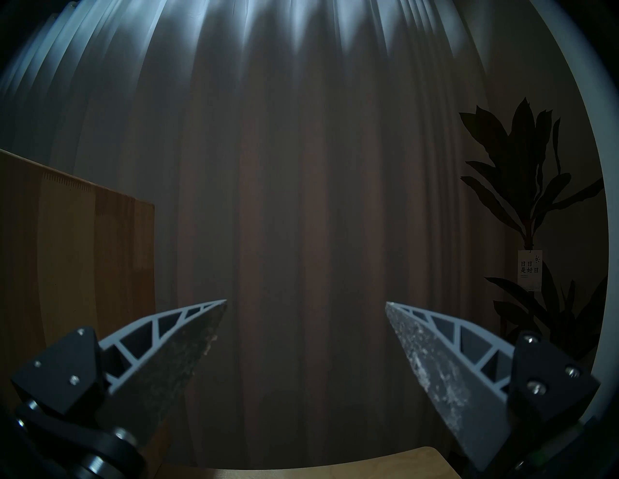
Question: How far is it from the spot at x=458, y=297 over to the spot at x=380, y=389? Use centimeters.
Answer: 47.1 cm.

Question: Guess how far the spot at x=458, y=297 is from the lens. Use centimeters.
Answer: 88.3 cm.

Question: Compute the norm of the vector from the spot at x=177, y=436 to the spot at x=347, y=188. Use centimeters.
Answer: 115.5 cm.

